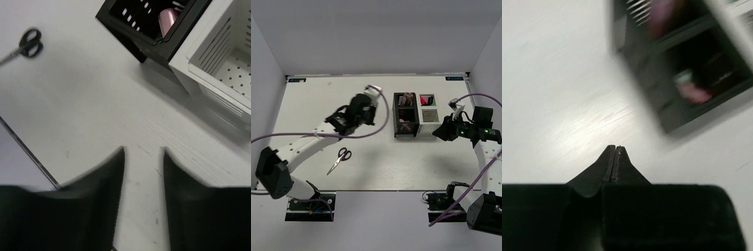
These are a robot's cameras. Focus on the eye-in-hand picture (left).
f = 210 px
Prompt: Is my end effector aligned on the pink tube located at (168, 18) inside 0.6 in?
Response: Nope.

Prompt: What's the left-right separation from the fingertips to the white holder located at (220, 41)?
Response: 7.8 cm to the right.

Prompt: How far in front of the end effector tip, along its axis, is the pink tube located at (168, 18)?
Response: About 20.5 cm.

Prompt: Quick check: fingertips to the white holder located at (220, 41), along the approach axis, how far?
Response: About 12.7 cm.

